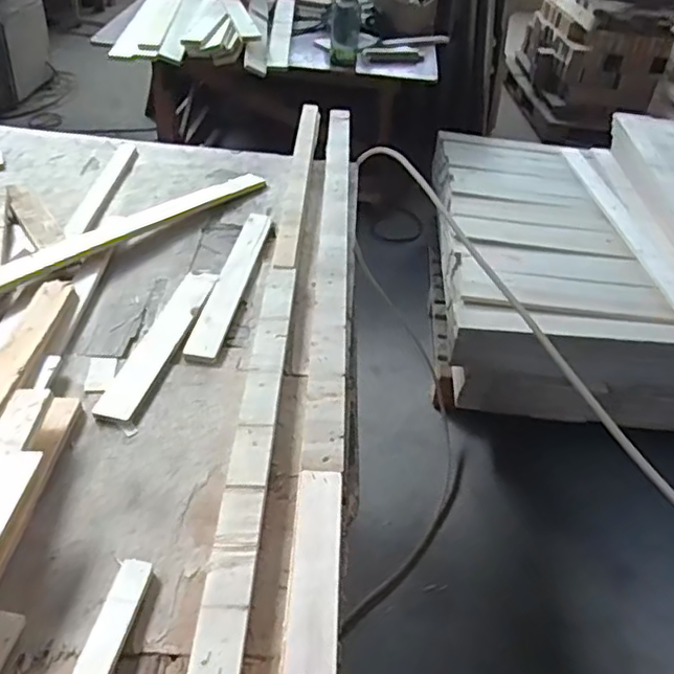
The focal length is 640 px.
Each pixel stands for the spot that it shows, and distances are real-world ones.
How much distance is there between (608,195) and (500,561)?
116.5 centimetres

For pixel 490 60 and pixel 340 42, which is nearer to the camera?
pixel 340 42

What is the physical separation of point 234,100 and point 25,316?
1733 millimetres

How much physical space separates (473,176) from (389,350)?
66.0 cm

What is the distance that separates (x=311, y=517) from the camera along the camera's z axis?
30.45 inches

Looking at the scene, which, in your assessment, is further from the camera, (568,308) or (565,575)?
(568,308)

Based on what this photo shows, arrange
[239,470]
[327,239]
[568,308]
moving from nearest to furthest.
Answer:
[239,470] → [327,239] → [568,308]

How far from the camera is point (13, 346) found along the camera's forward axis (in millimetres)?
928

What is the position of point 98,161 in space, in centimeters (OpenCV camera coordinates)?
(-54.2, -39.9, 145.5)

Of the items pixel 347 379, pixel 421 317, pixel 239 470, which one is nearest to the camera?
pixel 239 470

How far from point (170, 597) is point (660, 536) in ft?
3.854

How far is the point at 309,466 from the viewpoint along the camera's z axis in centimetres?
82.9

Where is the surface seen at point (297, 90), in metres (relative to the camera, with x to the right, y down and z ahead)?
(-0.136, -0.852, 2.210)

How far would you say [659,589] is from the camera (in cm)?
140.4

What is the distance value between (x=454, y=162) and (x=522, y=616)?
1365 millimetres

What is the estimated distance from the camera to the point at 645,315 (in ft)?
5.056

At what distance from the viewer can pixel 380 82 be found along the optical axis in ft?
7.237

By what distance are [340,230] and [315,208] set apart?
157mm

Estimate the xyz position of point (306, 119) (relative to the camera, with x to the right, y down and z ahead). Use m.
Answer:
(-0.079, -0.557, 1.639)

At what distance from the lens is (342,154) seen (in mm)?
1491

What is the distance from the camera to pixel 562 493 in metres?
1.526

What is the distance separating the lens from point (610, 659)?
1361 mm

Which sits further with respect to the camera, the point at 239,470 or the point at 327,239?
the point at 327,239
